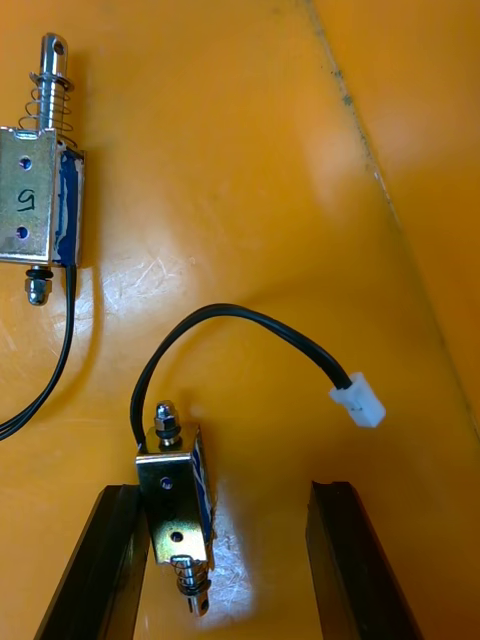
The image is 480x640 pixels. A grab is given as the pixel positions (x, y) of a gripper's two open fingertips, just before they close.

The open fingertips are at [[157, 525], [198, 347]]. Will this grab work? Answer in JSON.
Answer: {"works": false, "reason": "too_narrow"}

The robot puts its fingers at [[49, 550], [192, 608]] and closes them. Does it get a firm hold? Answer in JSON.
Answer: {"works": false, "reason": "slips"}

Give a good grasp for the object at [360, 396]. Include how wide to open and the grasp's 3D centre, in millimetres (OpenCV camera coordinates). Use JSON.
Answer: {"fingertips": [[88, 398], [265, 481]], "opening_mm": 51, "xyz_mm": [-14, 34, 103]}

